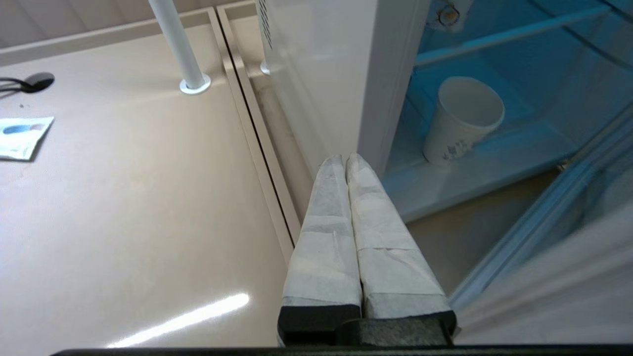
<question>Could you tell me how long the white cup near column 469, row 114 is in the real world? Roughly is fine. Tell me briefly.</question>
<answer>Maybe 9 cm.</answer>
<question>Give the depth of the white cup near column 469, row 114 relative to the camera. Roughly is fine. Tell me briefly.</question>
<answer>It's 37 cm away.</answer>
